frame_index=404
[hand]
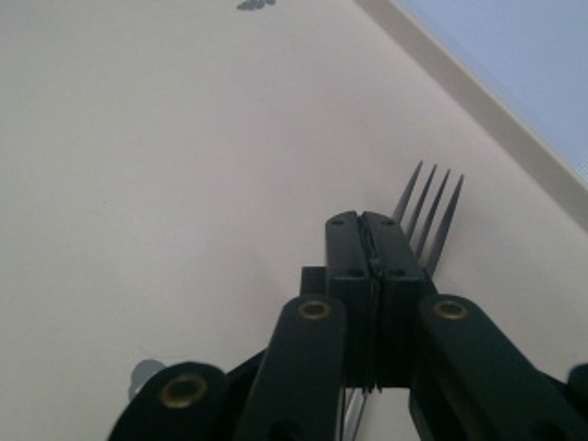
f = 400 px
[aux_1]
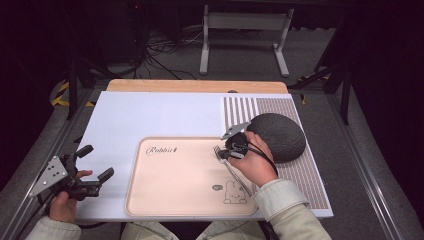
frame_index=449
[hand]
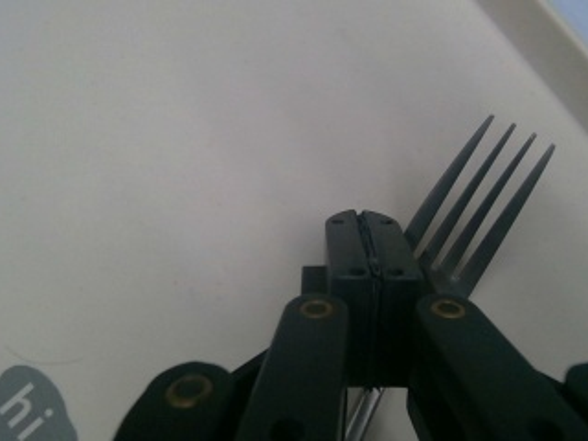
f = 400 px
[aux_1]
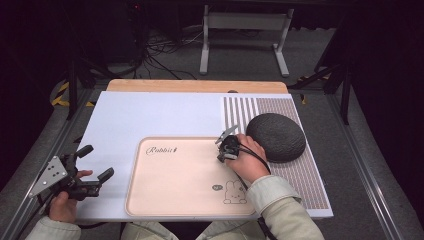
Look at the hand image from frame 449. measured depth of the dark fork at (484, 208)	110 millimetres
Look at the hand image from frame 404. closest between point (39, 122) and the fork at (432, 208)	the fork at (432, 208)
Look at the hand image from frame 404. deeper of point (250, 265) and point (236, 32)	point (236, 32)
